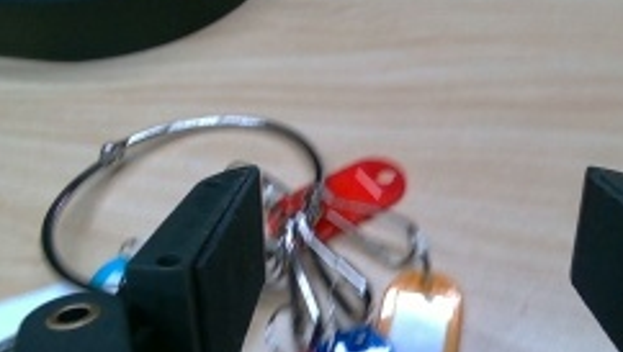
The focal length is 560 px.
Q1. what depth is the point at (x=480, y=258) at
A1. 6.3 inches.

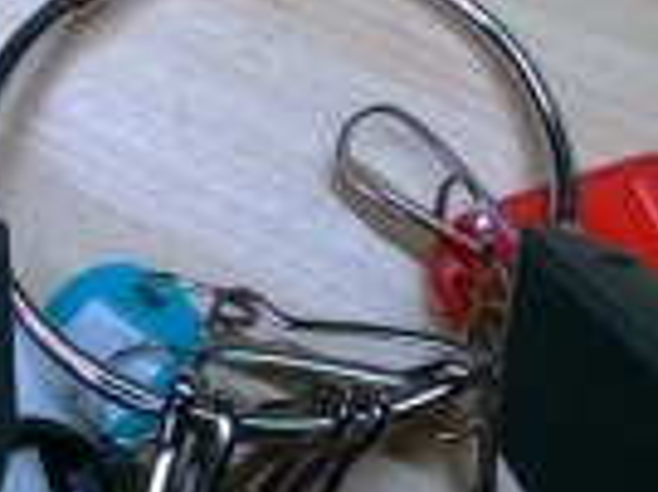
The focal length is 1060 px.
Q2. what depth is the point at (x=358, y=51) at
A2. 6.7 inches.

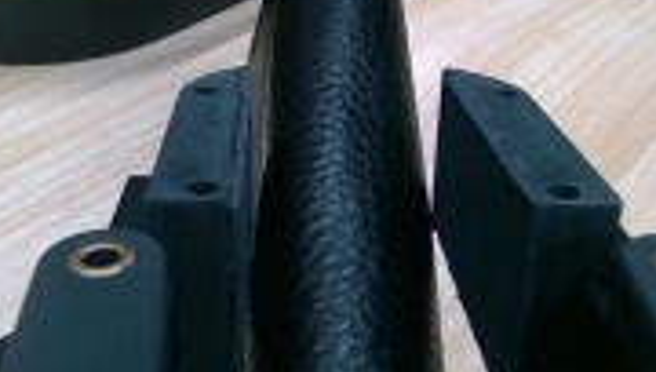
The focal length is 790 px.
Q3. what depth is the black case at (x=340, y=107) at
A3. 4.3 inches.

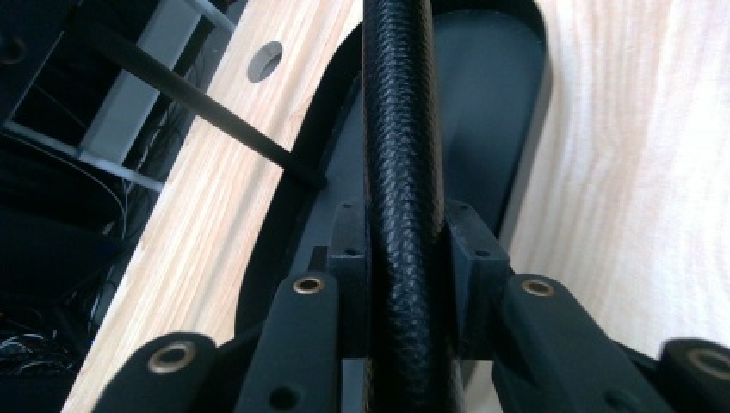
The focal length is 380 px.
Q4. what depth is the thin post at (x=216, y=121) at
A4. 8.0 inches.

